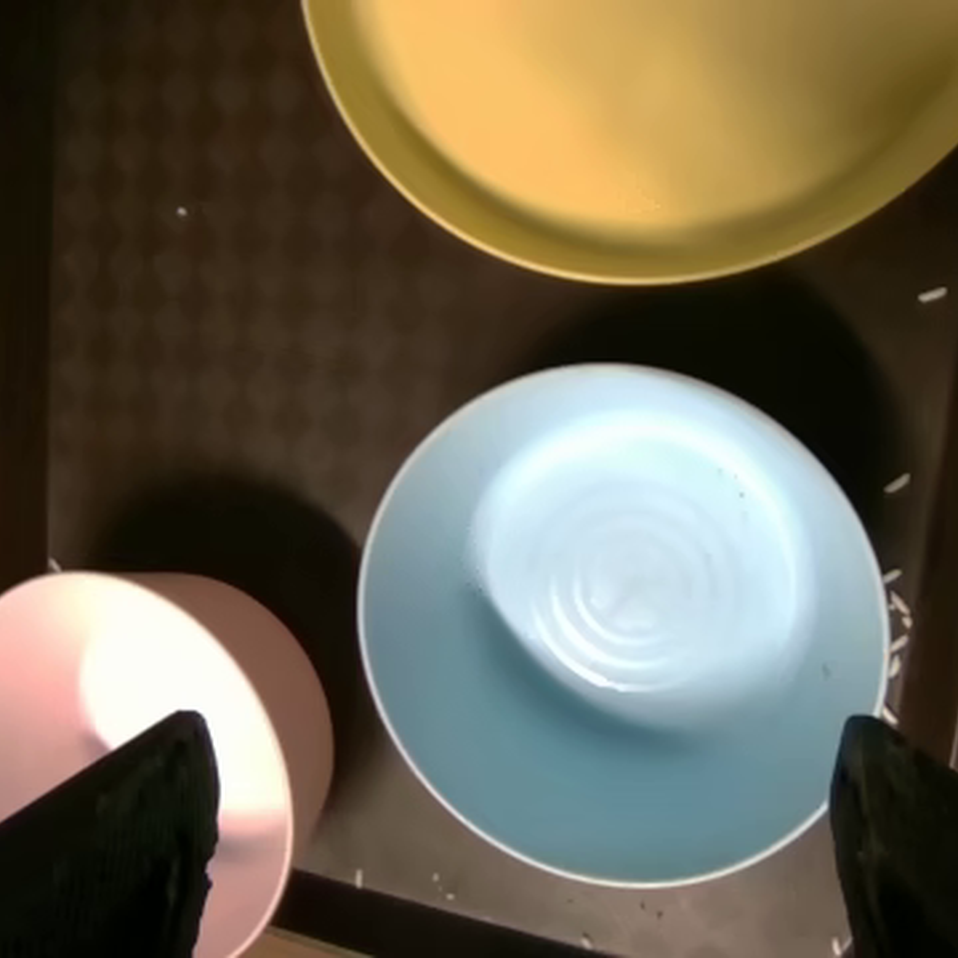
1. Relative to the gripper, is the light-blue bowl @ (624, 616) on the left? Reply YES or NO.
NO
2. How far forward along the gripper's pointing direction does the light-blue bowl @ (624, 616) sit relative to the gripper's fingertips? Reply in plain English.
Approximately 0.129 m.
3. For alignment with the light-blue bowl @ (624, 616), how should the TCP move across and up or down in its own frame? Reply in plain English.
You'd move 0.030 m to the right and 0.063 m down.
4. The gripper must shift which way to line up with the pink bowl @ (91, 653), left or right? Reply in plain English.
The answer is left.
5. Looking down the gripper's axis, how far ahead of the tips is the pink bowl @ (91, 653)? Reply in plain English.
Roughly 0.165 m.
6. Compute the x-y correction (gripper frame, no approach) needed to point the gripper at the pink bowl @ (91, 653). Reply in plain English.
Aligning the claw with the pink bowl @ (91, 653) in the gripper's own frame takes 0.143 m to the left and 0.103 m down.
